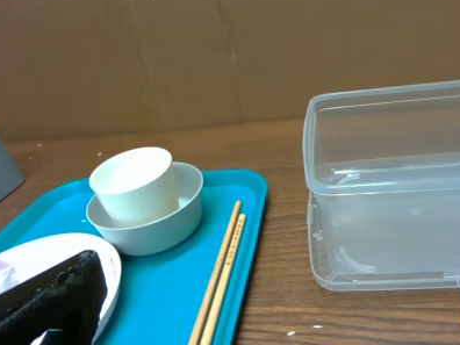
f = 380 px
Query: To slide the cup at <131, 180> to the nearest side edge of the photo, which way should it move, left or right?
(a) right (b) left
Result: (b)
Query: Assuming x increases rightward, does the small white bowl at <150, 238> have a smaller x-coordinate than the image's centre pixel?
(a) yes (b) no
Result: (a)
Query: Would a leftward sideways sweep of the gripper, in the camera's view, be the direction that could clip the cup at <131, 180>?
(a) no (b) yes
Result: (b)
